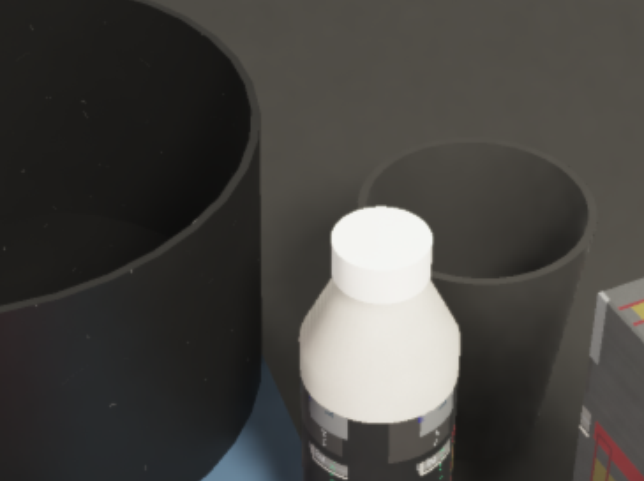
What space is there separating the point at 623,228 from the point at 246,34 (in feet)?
0.765

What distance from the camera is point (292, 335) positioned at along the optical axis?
2.083 ft

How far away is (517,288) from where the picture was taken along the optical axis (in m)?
0.514

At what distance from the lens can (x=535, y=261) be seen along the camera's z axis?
58.5 cm

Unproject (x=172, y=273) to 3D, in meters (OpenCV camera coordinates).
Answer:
(-0.047, 0.011, 0.501)

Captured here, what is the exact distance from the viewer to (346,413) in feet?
1.598

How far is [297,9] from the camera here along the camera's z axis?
83.0 cm

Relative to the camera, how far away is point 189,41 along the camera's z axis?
1.973ft

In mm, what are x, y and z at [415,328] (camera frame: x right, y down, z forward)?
(28, 27, 477)

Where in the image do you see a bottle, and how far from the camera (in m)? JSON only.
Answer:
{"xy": [378, 404], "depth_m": 0.481}

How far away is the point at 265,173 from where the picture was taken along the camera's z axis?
71.9 centimetres

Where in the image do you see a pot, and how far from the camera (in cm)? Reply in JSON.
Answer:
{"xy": [4, 205], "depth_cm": 68.5}

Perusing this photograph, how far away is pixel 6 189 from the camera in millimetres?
681
